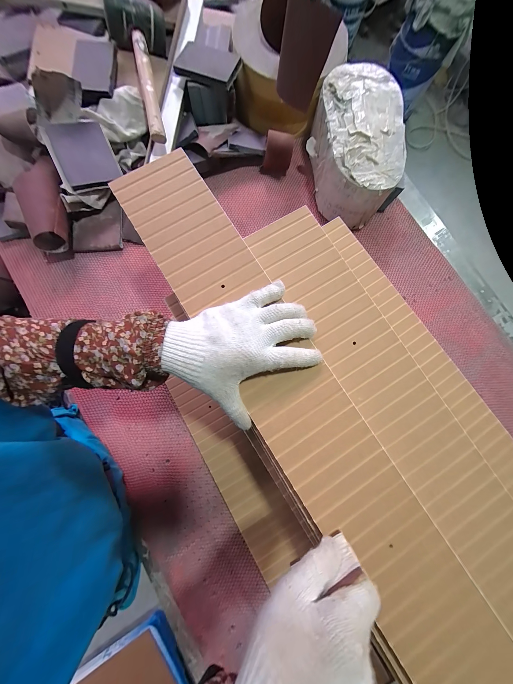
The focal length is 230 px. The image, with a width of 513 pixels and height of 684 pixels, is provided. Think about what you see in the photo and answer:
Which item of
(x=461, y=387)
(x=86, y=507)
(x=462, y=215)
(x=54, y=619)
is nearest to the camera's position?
(x=54, y=619)

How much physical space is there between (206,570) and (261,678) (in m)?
0.34

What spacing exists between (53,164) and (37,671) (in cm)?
71.9

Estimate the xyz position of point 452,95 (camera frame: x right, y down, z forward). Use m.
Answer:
(1.119, -1.413, 1.288)

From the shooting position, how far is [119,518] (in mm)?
324

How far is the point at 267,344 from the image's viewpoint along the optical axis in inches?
9.88

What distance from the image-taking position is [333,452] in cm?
26.6

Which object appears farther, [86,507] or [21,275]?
[21,275]

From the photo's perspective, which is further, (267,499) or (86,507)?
(267,499)

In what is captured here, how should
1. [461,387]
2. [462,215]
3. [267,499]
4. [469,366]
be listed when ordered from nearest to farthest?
[461,387]
[267,499]
[469,366]
[462,215]

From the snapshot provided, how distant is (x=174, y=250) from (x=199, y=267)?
4.2 centimetres

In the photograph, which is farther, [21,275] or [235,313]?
[21,275]

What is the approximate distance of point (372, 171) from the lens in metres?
0.43

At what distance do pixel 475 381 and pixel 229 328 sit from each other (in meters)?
0.57

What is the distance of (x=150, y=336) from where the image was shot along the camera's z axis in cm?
22.3

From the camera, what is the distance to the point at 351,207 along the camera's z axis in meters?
0.48

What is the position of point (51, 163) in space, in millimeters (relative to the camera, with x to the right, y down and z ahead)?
(-415, -360, 455)

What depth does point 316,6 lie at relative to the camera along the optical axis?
35.9 centimetres

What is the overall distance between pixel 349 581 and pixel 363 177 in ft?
1.90

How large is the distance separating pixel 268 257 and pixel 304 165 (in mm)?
401

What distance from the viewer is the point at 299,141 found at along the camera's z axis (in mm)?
566

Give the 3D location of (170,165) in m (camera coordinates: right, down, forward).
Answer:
(-0.118, -0.243, 0.311)

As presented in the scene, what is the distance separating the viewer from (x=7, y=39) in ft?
1.47
